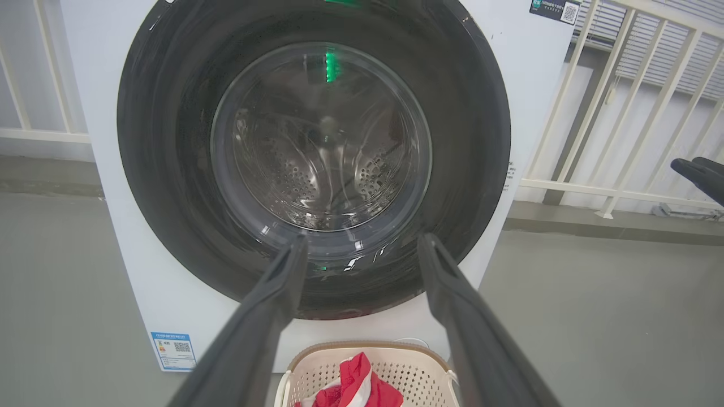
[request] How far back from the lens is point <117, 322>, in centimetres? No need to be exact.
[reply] About 58 cm from the camera.
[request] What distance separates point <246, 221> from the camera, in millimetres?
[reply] Roughly 426 mm.
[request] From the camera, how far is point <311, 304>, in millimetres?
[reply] Close to 445 mm.
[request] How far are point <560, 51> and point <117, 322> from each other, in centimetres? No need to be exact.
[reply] About 94 cm, straight-line.
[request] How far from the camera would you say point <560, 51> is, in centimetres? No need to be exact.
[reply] Close to 33 cm.
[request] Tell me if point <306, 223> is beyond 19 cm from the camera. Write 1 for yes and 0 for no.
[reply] 1
